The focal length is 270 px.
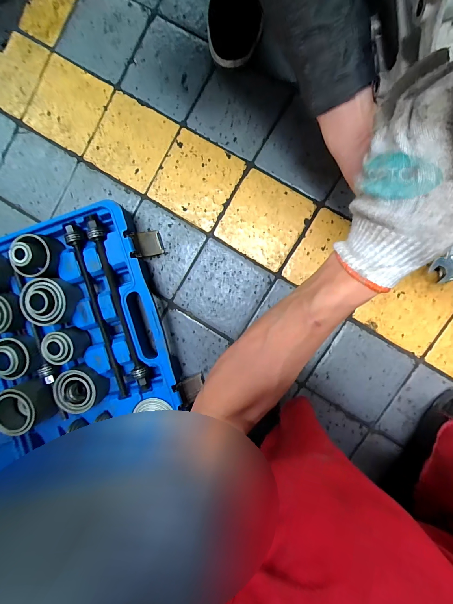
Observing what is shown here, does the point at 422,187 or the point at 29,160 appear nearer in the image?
the point at 422,187

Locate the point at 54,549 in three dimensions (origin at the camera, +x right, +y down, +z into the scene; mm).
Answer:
(-291, 417, 461)

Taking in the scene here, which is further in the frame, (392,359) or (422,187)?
(392,359)

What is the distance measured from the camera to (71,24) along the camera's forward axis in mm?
530

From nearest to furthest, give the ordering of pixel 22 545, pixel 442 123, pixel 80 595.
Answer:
pixel 442 123, pixel 22 545, pixel 80 595

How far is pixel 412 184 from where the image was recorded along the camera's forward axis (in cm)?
20.1

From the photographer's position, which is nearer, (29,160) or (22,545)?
(22,545)

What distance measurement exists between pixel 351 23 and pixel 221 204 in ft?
1.014

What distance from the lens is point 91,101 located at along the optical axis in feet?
1.757

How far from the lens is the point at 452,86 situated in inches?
7.14

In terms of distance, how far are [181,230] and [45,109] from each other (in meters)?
0.367

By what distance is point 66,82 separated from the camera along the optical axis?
53.9 cm

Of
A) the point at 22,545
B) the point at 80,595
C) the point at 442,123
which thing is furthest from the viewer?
the point at 80,595

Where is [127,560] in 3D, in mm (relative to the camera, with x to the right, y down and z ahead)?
(-197, 511, 541)

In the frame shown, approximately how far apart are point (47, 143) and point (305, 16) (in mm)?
526

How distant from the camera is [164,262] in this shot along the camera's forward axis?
55.8 centimetres

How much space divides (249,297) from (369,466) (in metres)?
0.417

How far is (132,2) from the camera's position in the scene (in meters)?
0.514

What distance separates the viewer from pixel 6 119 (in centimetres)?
56.3

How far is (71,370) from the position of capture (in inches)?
21.17

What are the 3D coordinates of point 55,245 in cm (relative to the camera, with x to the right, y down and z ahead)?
(-33.6, -11.1, 53.8)

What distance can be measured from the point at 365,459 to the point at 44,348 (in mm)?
661

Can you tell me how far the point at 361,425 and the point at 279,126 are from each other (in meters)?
0.594
